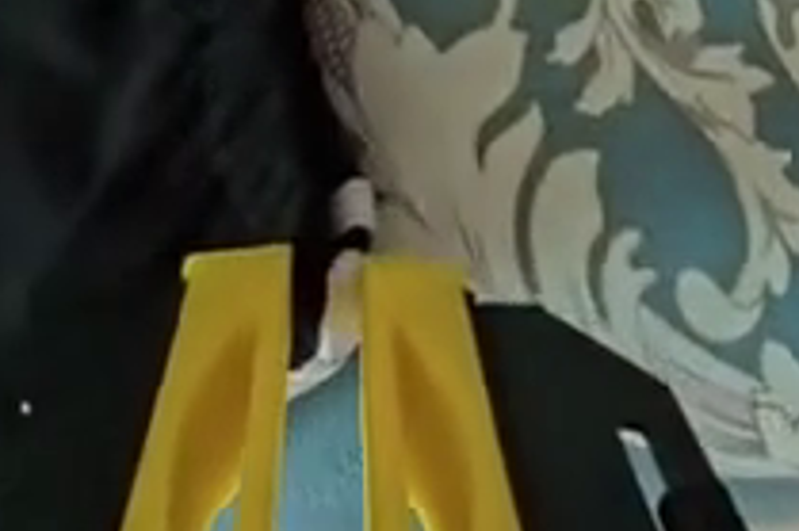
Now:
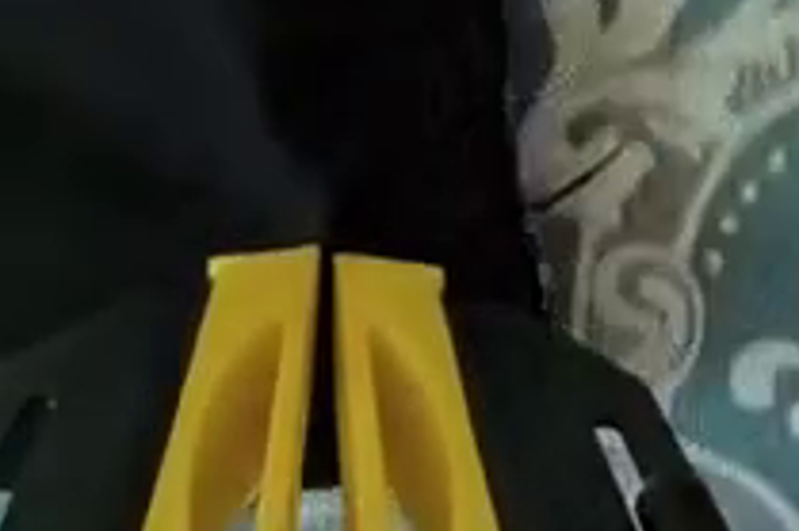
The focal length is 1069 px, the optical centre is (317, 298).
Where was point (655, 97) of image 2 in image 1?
out of view
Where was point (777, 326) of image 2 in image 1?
out of view
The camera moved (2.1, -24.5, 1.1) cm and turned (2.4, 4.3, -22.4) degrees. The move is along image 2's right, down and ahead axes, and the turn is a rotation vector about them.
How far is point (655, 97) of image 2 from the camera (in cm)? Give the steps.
Match in image 1: out of view, so can't triangulate
Estimated depth ≈ 19.2 cm
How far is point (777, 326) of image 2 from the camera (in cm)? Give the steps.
Match in image 1: out of view, so can't triangulate
Estimated depth ≈ 18.1 cm
